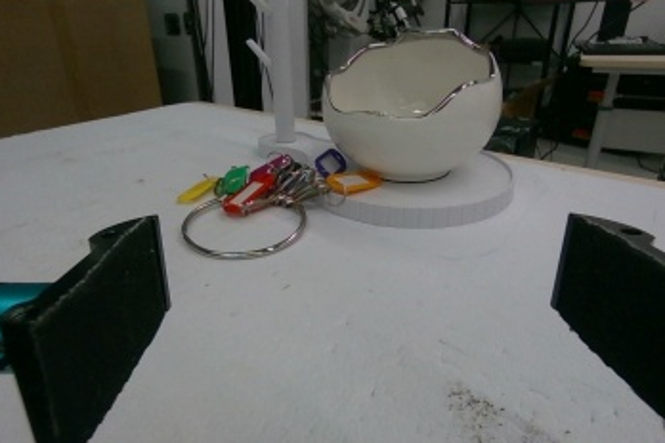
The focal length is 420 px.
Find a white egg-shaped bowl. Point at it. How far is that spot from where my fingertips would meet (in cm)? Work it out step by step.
Where the fingertips would meet: at (347, 239), depth ≈ 11.2 cm
White egg-shaped bowl: at (411, 94), depth ≈ 36.4 cm
Forward = object depth - fingertip depth = 36.4 - 11.2 = 25.2 cm
Right of the fingertips ≈ 7.6 cm
Down from the fingertips ≈ -11.3 cm
Straight-line distance = √(forward² + right² + down²) = √(25.2² + 7.6² + (-11.3)²) = 28.6 cm
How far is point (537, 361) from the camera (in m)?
0.166
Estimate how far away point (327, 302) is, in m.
0.209
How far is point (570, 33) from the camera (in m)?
2.489
